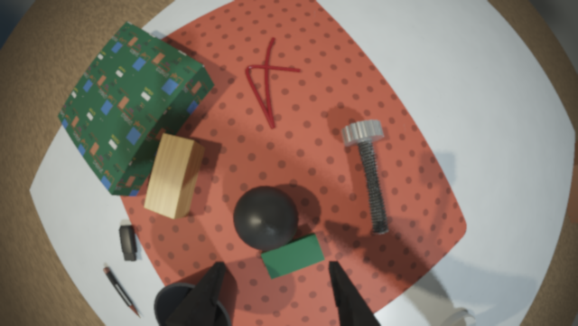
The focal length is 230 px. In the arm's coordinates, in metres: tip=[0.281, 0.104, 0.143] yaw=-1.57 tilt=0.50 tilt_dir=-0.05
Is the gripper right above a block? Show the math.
Block: at (292, 255)
Spot straight below the gripper: (278, 241)
Offset right in the picture ≈ 0.015 m
Offset up in the picture ≈ -0.025 m
Picture right, in the arm's axes = (cos(yaw), sin(yaw)) = (cos(-1.57), sin(-1.57)) = (0.001, -1.000)
Picture up, in the arm's axes = (-sin(yaw), cos(yaw)) = (1.000, 0.001)
Move = offset right × picture right + offset up × picture up = 0.015 × (0.001, -1.000) + (-0.025) × (1.000, 0.001) = (-0.025, -0.015) m
Goal = tip + move = (0.281, 0.104) + (-0.025, -0.015) = (0.256, 0.089) m
Distance to move = √((-0.025)² + (-0.015)²) = 0.029 m
Lined up (within 0.02 m)? 0.029 ≥ 0.02, so no
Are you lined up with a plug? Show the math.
Plug: at (128, 243)
Spot straight below the gripper: (278, 241)
Offset right in the picture ≈ -0.199 m
Offset up in the picture ≈ -0.024 m
Picture right, in the arm's axes = (cos(yaw), sin(yaw)) = (cos(-1.57), sin(-1.57)) = (0.001, -1.000)
Picture up, in the arm's axes = (-sin(yaw), cos(yaw)) = (1.000, 0.001)
Move = offset right × picture right + offset up × picture up = -0.199 × (0.001, -1.000) + (-0.024) × (1.000, 0.001) = (-0.024, 0.199) m
Goal = tip + move = (0.281, 0.104) + (-0.024, 0.199) = (0.257, 0.303) m
Distance to move = √((-0.024)² + 0.199²) = 0.200 m
Lined up (within 0.02 m)? 0.200 ≥ 0.02, so no
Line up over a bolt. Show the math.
Bolt: at (369, 162)
Spot straight below the gripper: (278, 241)
Offset right in the picture ≈ 0.100 m
Offset up in the picture ≈ 0.075 m
Picture right, in the arm's axes = (cos(yaw), sin(yaw)) = (cos(-1.57), sin(-1.57)) = (0.001, -1.000)
Picture up, in the arm's axes = (-sin(yaw), cos(yaw)) = (1.000, 0.001)
Move = offset right × picture right + offset up × picture up = 0.100 × (0.001, -1.000) + 0.075 × (1.000, 0.001) = (0.075, -0.100) m
Goal = tip + move = (0.281, 0.104) + (0.075, -0.100) = (0.356, 0.004) m
Distance to move = √(0.075² + (-0.100)²) = 0.125 m
Already lined up (within 0.02 m)? 0.125 ≥ 0.02, so no
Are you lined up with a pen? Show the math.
Pen: at (119, 290)
Spot straight below the gripper: (278, 241)
Offset right in the picture ≈ -0.231 m
Offset up in the picture ≈ -0.100 m
Picture right, in the arm's axes = (cos(yaw), sin(yaw)) = (cos(-1.57), sin(-1.57)) = (0.001, -1.000)
Picture up, in the arm's axes = (-sin(yaw), cos(yaw)) = (1.000, 0.001)
Move = offset right × picture right + offset up × picture up = -0.231 × (0.001, -1.000) + (-0.100) × (1.000, 0.001) = (-0.100, 0.231) m
Goal = tip + move = (0.281, 0.104) + (-0.100, 0.231) = (0.181, 0.335) m
Distance to move = √((-0.100)² + 0.231²) = 0.252 m
Lined up (within 0.02 m)? 0.252 ≥ 0.02, so no
